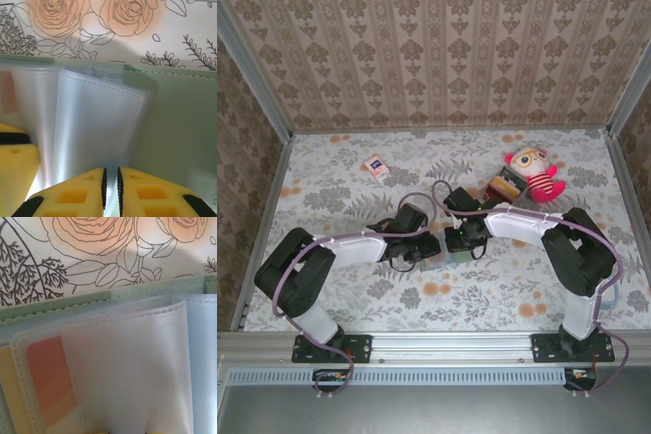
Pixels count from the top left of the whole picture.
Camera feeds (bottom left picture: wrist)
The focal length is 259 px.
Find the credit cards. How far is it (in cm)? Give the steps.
Position in the image: (50, 382)
Edges: (34, 386), (70, 377)
Apparent span = √((70 − 34)² + (386 − 377)²) = 37 px
Physical span ≈ 1.1 cm
Depth = focal length × physical span / apparent span = 259 × 1.1 / 37 = 7.7 cm
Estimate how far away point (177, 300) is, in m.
0.100
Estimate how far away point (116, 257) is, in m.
0.091
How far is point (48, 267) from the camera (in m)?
0.079
